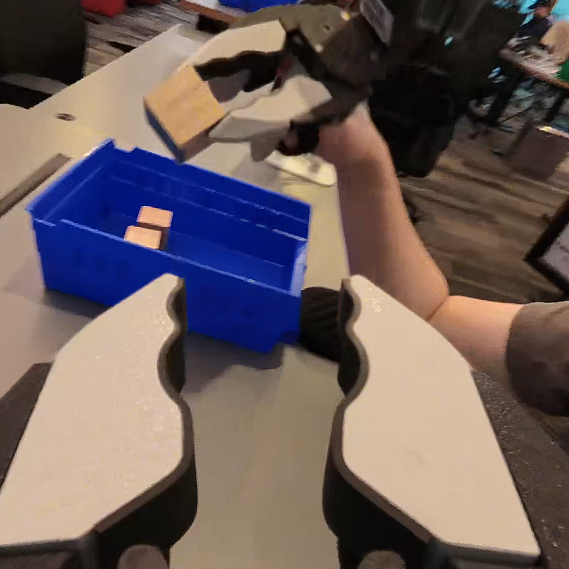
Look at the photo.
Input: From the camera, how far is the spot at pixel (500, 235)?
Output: Roughly 300 centimeters.
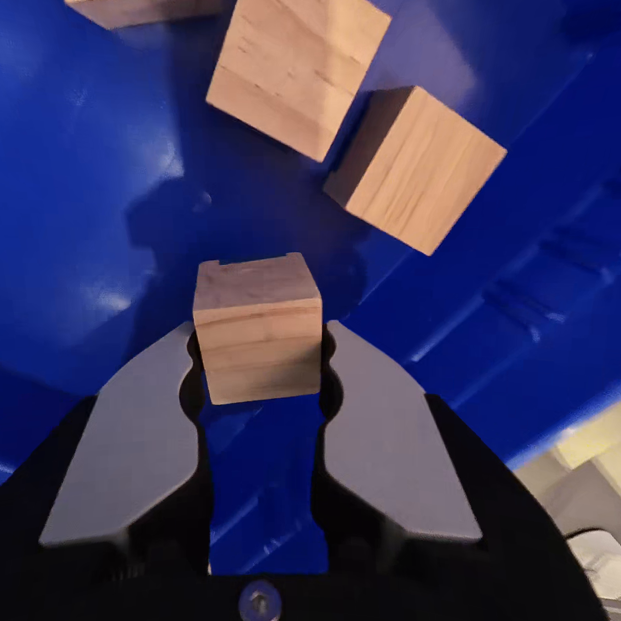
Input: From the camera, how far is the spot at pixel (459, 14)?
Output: Roughly 15 centimeters.
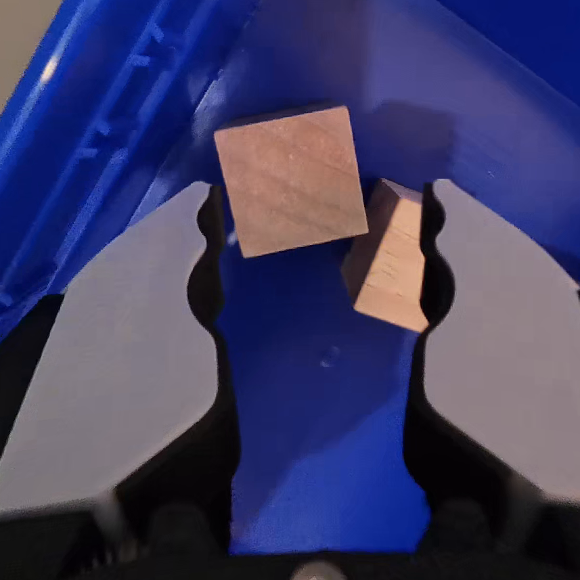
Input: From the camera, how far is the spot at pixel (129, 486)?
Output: Roughly 7 centimeters.
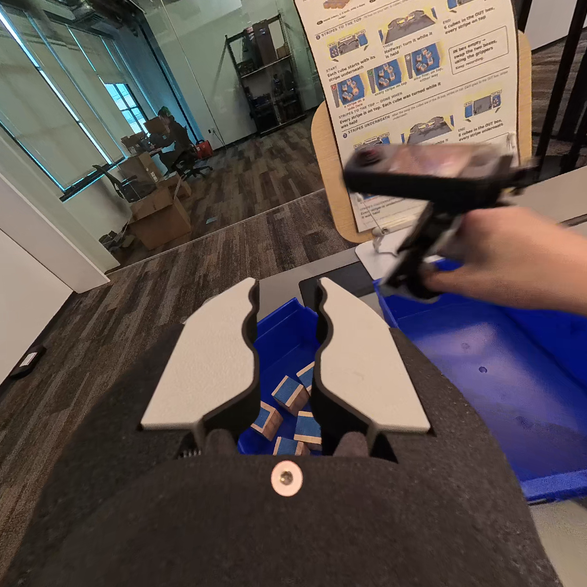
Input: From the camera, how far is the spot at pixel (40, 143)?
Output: Roughly 321 centimeters.
